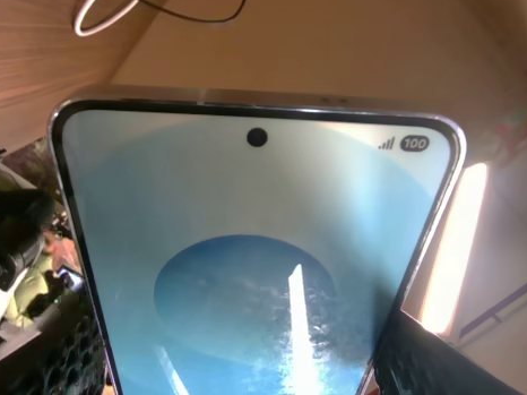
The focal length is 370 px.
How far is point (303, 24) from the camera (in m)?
0.824
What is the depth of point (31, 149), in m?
2.296
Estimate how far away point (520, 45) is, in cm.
80.7
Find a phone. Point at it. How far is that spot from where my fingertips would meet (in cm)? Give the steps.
Where the fingertips would meet: at (239, 322), depth ≈ 9.5 cm
Phone: at (256, 203), depth ≈ 6.9 cm
Forward = object depth - fingertip depth = 6.9 - 9.5 = -2.6 cm
Right of the fingertips ≈ 0.3 cm
Down from the fingertips ≈ -3.2 cm
Total distance = √(forward² + right² + down²) = √((-2.6)² + 0.3² + (-3.2)²) = 4.1 cm
